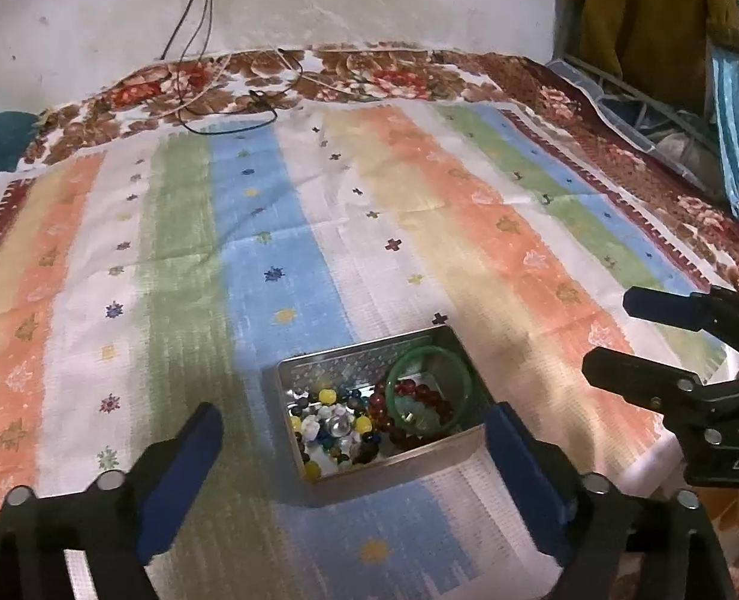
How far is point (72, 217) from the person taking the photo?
1.399 ft

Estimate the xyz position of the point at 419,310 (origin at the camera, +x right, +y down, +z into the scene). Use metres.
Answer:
(0.051, 0.011, 0.375)

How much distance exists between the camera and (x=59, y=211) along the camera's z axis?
435 millimetres

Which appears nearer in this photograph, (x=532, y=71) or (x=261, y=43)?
(x=261, y=43)

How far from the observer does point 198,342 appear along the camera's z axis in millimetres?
322

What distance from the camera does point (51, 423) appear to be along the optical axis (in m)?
0.23

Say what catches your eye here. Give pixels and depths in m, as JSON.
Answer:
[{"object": "striped bedspread", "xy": [238, 227], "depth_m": 0.437}]

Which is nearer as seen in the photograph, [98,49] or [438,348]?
[438,348]

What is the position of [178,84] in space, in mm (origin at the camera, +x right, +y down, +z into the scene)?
(-480, -559, 731)

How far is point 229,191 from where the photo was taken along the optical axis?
487 mm

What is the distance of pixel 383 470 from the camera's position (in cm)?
21.3

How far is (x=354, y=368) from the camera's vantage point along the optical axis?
0.936 ft

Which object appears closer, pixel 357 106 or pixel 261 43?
pixel 357 106

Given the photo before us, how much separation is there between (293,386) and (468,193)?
0.41m

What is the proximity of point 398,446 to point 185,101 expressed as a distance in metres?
0.84

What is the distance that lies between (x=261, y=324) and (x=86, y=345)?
0.639 feet

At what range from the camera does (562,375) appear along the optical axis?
33.4 centimetres

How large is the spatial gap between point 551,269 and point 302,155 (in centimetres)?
41.8
